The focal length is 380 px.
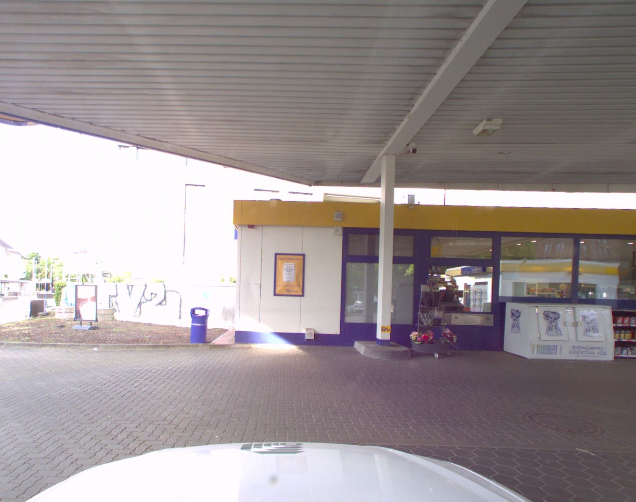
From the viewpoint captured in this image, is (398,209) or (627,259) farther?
(627,259)

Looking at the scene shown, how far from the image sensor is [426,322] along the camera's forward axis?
8.52 metres

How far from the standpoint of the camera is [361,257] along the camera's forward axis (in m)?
9.59

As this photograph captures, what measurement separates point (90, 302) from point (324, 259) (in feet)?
27.6

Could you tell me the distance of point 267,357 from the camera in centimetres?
771

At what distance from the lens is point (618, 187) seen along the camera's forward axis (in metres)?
12.1

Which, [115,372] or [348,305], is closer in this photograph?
[115,372]

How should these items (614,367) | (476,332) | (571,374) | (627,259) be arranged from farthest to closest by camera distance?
(627,259)
(476,332)
(614,367)
(571,374)

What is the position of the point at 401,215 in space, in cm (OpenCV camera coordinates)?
(197, -82, 970)

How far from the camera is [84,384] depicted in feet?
18.1

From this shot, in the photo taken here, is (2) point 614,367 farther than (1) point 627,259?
No

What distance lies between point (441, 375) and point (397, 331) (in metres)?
2.73

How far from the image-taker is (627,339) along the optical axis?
952cm

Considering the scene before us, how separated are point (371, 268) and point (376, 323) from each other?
137 cm

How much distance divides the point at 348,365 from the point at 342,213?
3.84 meters

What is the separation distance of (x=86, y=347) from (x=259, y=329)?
449cm

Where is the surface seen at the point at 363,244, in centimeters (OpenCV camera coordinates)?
(109, -14, 979)

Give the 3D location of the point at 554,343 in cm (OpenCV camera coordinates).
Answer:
(510, 204, 885)

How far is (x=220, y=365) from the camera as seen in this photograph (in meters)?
6.95

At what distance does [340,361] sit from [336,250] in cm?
298

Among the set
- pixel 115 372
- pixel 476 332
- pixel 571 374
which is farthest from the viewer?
pixel 476 332

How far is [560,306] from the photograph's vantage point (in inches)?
356

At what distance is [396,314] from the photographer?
31.5 feet
